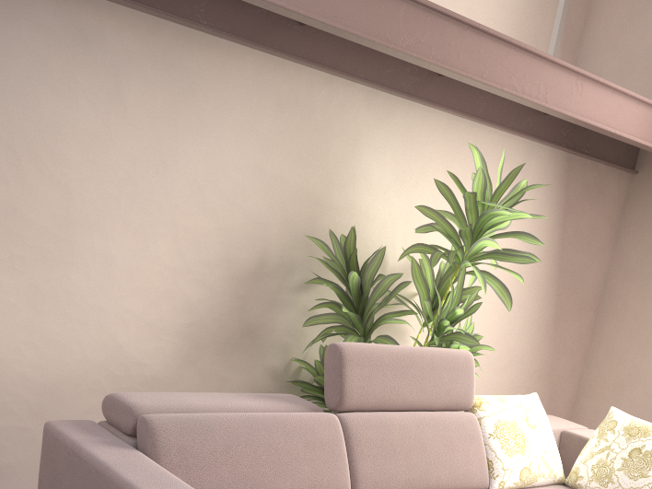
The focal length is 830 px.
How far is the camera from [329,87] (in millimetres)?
4089

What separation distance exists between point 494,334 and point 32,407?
9.19 ft

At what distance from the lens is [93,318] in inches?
137

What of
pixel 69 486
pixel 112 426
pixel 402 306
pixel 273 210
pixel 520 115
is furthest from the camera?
pixel 520 115

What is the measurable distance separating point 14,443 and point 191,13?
1860 millimetres

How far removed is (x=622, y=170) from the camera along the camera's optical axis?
5.59 m

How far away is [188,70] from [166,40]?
0.14 m

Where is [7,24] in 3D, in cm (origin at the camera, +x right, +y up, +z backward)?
(-112, 75, -320)

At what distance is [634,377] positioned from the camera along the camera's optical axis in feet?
17.7

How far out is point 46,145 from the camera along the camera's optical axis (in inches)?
131

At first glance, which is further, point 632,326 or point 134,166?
point 632,326

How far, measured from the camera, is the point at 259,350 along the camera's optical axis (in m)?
4.01

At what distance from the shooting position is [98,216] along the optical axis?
11.4 feet

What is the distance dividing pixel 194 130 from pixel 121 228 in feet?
1.71

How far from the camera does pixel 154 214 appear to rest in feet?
11.8

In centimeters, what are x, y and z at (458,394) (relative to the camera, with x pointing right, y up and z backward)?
(56, -63, -351)

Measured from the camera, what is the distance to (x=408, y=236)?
4514 millimetres

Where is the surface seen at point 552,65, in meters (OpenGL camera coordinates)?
(1.00, 0.76, -3.94)

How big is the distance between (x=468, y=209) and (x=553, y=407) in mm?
2266

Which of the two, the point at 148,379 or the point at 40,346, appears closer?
the point at 40,346

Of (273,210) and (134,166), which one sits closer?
(134,166)

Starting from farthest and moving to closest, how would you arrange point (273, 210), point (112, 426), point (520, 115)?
point (520, 115) → point (273, 210) → point (112, 426)

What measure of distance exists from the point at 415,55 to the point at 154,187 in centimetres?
117
